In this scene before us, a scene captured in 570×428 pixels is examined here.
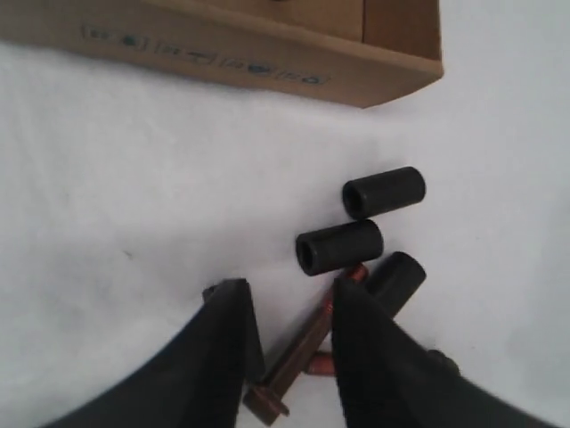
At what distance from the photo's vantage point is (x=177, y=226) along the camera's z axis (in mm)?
156

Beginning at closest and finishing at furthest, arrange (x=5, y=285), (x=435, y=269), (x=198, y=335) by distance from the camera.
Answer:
(x=198, y=335), (x=5, y=285), (x=435, y=269)

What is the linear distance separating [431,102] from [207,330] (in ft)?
0.515

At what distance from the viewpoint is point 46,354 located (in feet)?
0.456

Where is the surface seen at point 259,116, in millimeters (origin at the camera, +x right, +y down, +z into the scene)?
(-10, -30, 169)

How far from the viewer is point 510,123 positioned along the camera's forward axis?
22.1 cm

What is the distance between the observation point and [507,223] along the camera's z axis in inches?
8.57

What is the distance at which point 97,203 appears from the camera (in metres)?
0.146

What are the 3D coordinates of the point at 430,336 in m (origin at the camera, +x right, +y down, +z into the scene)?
(0.065, 0.063, 0.197)

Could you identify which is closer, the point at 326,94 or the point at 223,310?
the point at 223,310

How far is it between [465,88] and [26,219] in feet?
0.624

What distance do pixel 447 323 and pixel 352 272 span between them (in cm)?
6.1

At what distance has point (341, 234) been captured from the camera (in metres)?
0.164

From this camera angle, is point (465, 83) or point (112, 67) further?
point (465, 83)

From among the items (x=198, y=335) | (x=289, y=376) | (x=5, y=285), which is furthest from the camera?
(x=289, y=376)

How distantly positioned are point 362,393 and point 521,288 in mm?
169

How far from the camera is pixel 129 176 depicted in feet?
0.492

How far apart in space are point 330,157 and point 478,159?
80mm

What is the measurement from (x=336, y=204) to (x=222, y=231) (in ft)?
0.161

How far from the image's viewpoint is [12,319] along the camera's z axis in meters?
0.136

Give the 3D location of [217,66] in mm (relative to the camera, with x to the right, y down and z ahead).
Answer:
(-22, -42, 145)

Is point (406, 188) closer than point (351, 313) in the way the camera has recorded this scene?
No

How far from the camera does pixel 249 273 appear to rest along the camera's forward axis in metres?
0.165
